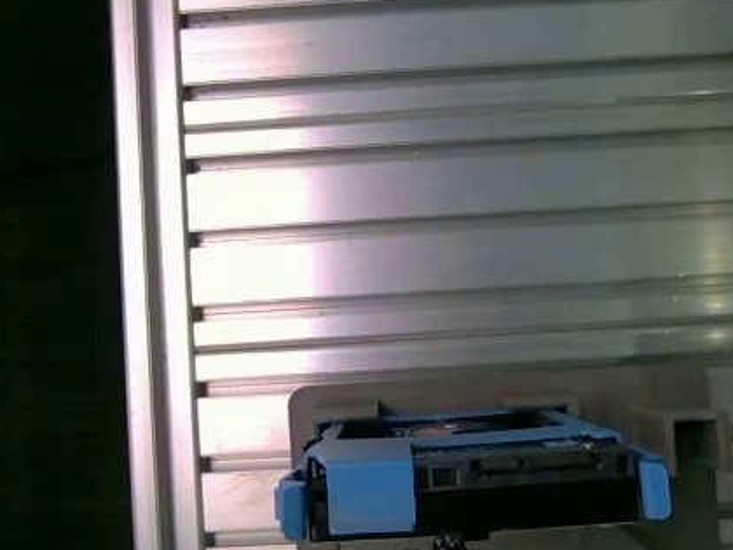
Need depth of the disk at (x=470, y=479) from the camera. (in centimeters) 20.6 centimeters, roughly.
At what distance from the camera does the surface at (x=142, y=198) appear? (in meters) Depth: 0.374 meters.
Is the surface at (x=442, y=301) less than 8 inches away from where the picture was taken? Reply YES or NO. NO
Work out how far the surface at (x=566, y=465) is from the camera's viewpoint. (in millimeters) Approximately 206 millimeters.
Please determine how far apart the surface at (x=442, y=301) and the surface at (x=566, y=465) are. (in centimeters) The distance is about 16.7 centimeters.
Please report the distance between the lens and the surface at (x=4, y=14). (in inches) Estimated at 49.6 inches.
